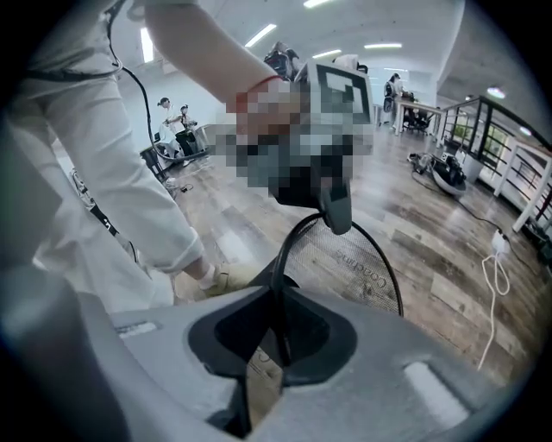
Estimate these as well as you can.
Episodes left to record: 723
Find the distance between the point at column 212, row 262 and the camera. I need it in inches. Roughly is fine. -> 22 inches
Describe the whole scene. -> A wide-angle view shows a bright indoor room with a wood-look floor, where a person in white trousers stands close by with an arm reaching over a dark device with a black-and-white marker. A grey gripper with black inner pads and a black cable fills the foreground. Other people, tables and a railing are visible in the background.
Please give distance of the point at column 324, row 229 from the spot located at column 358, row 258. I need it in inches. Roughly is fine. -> 7 inches
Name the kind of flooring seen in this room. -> Wood-look planks
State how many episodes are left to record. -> 723 episodes
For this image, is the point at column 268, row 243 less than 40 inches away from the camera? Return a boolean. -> True
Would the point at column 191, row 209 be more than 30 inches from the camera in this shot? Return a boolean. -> True
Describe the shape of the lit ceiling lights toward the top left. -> Long, thin strips
